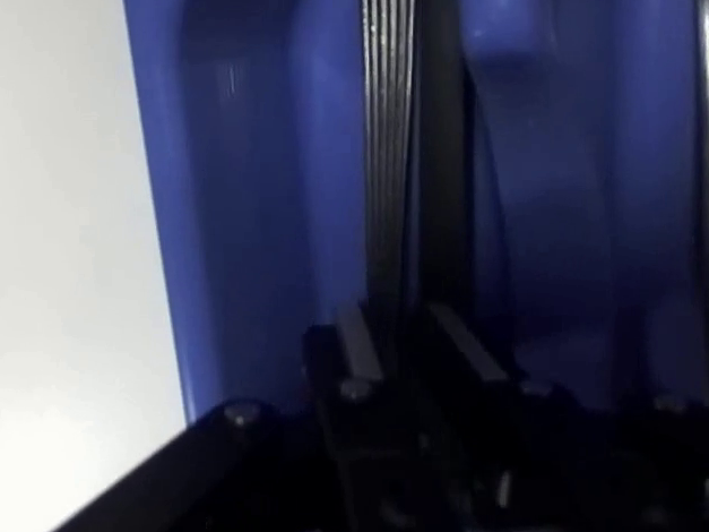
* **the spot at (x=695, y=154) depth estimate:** 15.5 cm
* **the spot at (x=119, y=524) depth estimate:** 9.6 cm
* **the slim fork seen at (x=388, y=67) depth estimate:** 17.0 cm
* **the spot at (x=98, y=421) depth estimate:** 24.7 cm
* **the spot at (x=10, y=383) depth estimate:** 26.2 cm
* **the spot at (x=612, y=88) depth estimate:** 15.3 cm
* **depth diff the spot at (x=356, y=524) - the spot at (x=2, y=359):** -16.9 cm
